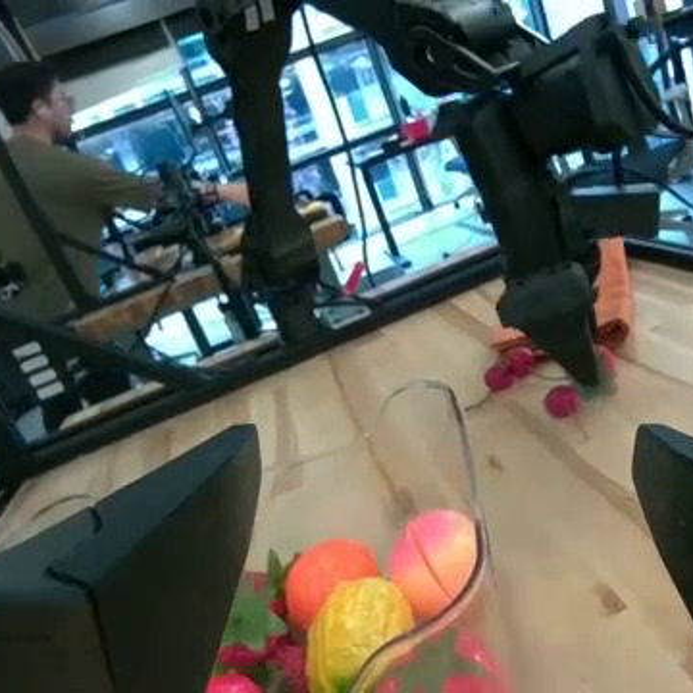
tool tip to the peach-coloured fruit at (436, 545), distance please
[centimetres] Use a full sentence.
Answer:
Measured at the fingertips, my distance to the peach-coloured fruit at (436, 545) is 20.9cm.
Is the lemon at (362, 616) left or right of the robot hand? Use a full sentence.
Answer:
To bring the tool in line with the lemon at (362, 616), nudge it left.
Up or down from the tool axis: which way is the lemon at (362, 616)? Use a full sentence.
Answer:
For pointing at the lemon at (362, 616), the required vertical shift in the tool frame is down.
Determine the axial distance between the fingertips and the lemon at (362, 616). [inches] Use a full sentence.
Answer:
The fingertips would draw level with the lemon at (362, 616) after a forward move of 4.6in.
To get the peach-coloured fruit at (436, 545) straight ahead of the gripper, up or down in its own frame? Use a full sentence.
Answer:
To aim directly at the peach-coloured fruit at (436, 545), the end effector must shift, in its own frame, down.
